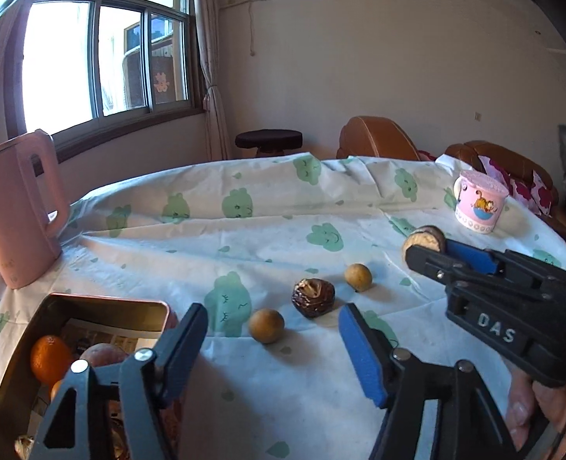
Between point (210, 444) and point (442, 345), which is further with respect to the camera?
point (442, 345)

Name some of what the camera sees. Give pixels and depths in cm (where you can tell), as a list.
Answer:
- dark wrinkled fruit (313,297): 18.5 cm
- pink kettle (18,213)
- pink tin (85,311): 14.9 cm
- pink cartoon cup (480,202)
- dark stool (268,139): 187.8 cm

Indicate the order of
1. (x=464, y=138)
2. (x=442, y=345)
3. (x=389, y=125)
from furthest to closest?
(x=464, y=138) > (x=389, y=125) > (x=442, y=345)

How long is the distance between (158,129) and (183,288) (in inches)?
64.93

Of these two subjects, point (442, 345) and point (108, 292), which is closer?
point (442, 345)

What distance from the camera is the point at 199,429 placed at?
4.08 inches

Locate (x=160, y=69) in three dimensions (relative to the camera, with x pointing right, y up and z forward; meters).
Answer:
(-0.978, 1.343, 1.436)

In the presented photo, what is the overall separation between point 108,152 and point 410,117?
258.3 centimetres

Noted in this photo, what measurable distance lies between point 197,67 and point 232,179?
213.2 centimetres

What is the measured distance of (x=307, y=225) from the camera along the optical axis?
31.6 centimetres

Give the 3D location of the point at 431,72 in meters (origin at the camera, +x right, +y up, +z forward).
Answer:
(1.531, 1.649, 1.687)

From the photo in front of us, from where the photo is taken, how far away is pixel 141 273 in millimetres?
231

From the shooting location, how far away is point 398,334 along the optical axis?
168 millimetres

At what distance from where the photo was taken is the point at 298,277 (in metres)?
0.228

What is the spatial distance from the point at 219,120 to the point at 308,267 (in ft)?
7.198

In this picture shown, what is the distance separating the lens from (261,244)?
0.280 metres

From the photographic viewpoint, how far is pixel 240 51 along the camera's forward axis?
1910 millimetres

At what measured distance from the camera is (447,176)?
1.300 ft
